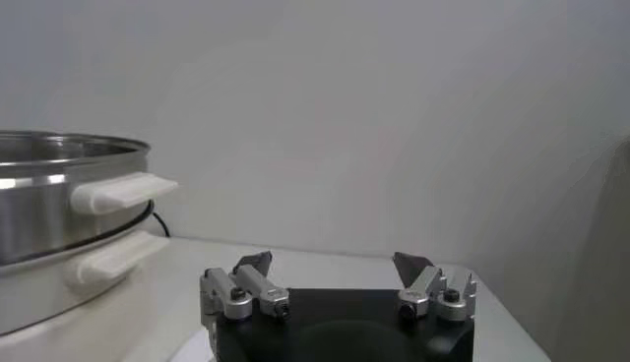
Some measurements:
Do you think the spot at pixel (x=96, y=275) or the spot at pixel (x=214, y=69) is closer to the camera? Should be the spot at pixel (x=96, y=275).
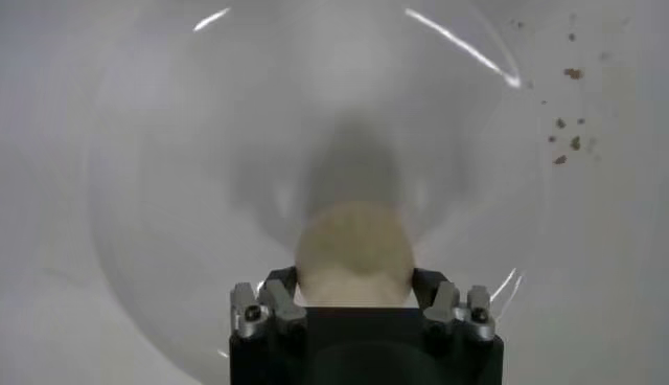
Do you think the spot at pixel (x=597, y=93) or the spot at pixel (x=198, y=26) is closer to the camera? Should be the spot at pixel (x=198, y=26).
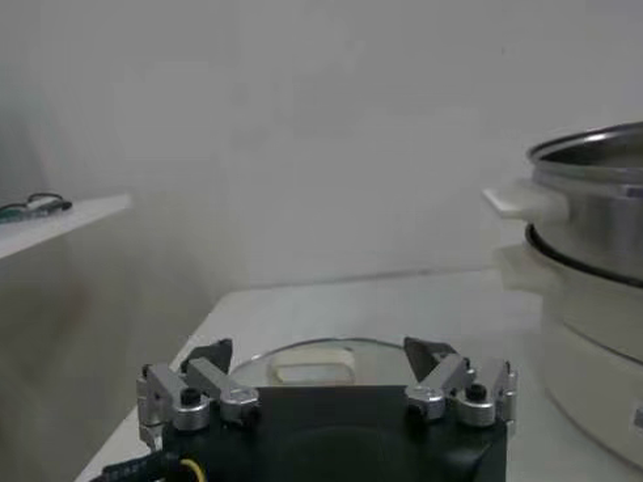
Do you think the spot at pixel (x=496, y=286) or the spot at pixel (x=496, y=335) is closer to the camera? Should be the spot at pixel (x=496, y=335).
